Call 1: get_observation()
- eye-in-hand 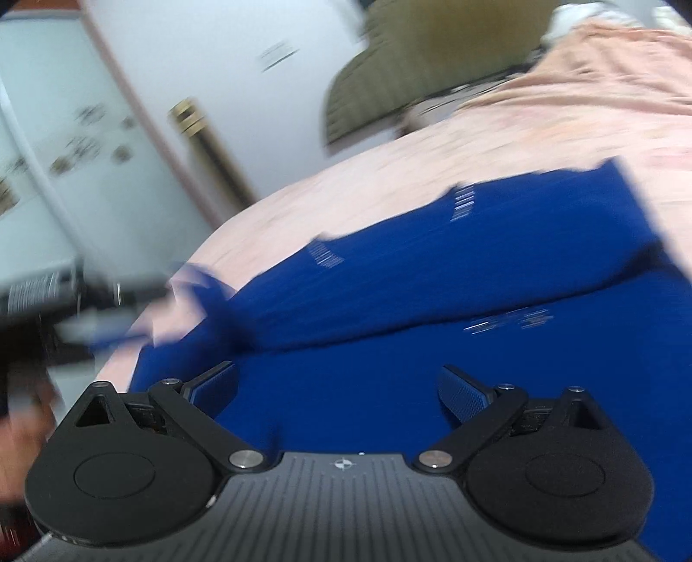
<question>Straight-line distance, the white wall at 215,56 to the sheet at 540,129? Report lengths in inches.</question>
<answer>Roughly 61.5 inches</answer>
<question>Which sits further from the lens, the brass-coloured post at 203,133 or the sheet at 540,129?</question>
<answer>The brass-coloured post</answer>
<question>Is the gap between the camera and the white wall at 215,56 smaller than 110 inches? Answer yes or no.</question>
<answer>Yes</answer>
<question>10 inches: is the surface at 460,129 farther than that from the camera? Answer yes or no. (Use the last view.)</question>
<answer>Yes</answer>
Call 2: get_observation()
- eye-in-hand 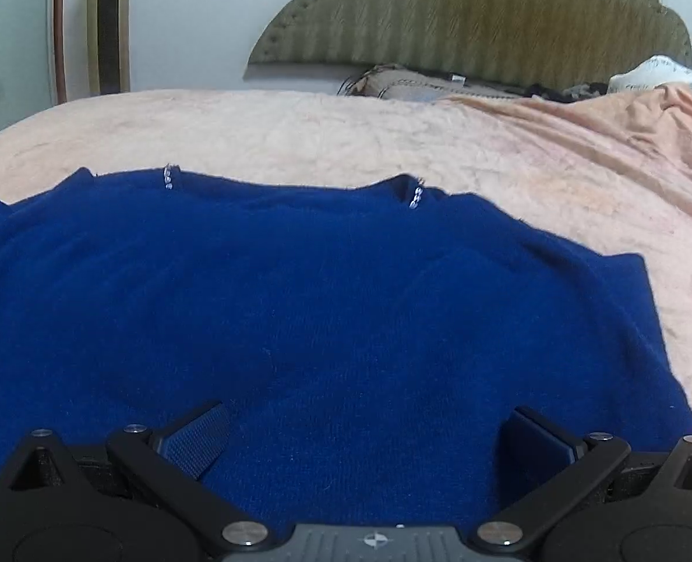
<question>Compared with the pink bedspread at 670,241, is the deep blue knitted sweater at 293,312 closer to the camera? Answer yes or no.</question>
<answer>Yes</answer>
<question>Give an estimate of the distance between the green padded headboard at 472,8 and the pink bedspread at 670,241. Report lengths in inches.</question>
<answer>Roughly 51.5 inches</answer>
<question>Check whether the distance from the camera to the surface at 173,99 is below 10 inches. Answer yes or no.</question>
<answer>No</answer>
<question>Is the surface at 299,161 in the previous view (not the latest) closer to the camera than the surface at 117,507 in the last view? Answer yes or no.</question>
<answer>No</answer>
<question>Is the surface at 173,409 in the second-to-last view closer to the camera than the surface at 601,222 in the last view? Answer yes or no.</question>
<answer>Yes</answer>
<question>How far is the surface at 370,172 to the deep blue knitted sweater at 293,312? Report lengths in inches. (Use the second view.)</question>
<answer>Roughly 8.7 inches</answer>
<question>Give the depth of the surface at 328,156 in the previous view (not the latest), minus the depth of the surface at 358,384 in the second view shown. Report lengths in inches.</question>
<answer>53.7 inches</answer>
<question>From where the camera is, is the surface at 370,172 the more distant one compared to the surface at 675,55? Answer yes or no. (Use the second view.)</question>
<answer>No</answer>
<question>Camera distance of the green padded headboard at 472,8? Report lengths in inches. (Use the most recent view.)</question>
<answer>Roughly 48.0 inches</answer>
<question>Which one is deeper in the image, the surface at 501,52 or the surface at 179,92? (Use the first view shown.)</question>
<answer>The surface at 179,92</answer>
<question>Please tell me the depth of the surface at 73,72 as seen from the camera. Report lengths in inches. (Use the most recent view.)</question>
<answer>Roughly 48.6 inches</answer>
